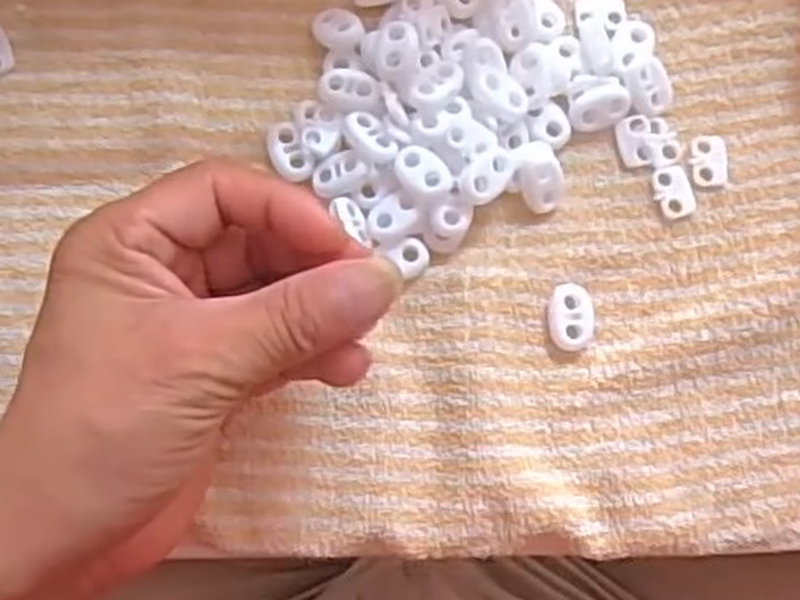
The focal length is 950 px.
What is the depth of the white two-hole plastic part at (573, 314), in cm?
33.1
